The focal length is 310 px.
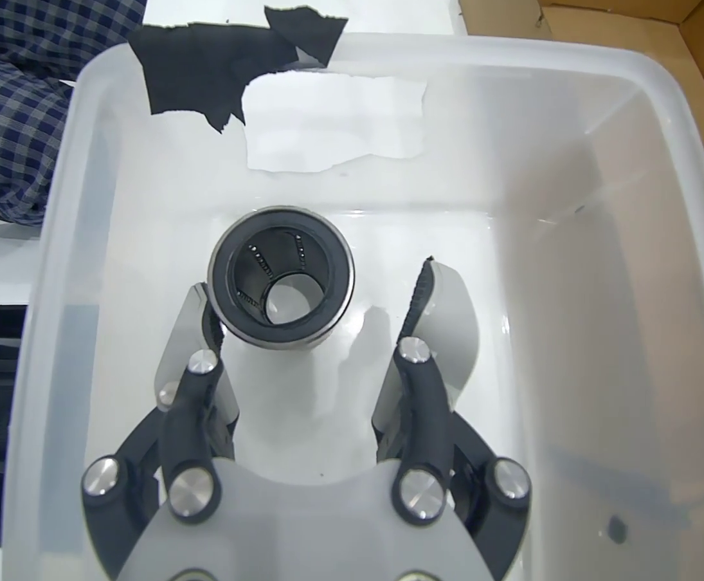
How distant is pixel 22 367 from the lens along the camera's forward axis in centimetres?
6.5

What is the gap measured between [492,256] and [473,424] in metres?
0.094

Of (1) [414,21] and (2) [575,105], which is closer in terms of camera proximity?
(2) [575,105]

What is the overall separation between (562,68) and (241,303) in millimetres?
133

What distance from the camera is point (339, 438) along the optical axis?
6.36 inches

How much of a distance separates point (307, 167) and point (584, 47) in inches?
4.39

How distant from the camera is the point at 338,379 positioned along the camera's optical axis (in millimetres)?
167

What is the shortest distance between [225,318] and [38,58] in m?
0.511

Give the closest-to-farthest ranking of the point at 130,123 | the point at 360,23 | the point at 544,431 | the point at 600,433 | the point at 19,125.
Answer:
1. the point at 130,123
2. the point at 600,433
3. the point at 544,431
4. the point at 360,23
5. the point at 19,125

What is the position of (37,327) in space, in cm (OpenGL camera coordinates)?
(-8.1, -1.0, -6.9)

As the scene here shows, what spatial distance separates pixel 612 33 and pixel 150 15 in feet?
1.204

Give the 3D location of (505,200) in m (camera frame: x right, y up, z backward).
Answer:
(0.086, 0.051, -0.179)

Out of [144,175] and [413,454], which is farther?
[144,175]

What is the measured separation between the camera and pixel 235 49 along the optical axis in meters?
0.087

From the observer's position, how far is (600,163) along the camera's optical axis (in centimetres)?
12.2

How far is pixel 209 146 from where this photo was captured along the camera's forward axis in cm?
12.4

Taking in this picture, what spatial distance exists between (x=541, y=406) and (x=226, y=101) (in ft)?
0.640

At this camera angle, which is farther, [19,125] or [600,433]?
[19,125]

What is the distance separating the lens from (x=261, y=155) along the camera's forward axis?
0.439 feet

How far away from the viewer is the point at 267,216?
111 millimetres

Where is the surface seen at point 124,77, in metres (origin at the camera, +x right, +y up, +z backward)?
(-0.074, 0.069, -0.087)

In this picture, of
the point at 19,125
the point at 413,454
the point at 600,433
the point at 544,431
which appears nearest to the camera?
the point at 413,454

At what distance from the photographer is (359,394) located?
0.167 m
